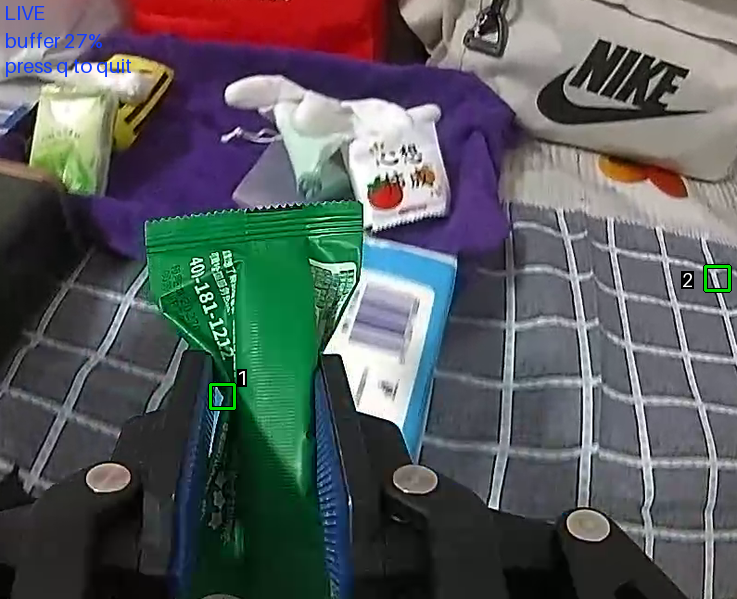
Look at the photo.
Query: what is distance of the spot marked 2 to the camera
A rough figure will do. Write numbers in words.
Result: thirty-six centimetres
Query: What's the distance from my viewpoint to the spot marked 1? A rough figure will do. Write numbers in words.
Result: eleven centimetres
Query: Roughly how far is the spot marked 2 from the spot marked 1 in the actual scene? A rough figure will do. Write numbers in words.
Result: thirty-seven centimetres
